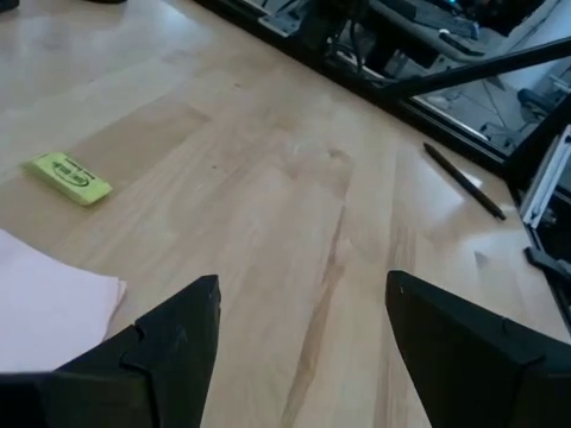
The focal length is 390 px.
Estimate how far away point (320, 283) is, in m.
0.253
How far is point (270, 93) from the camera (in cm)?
44.4
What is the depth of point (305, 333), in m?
0.219
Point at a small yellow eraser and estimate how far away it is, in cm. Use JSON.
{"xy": [56, 168], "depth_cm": 22.3}
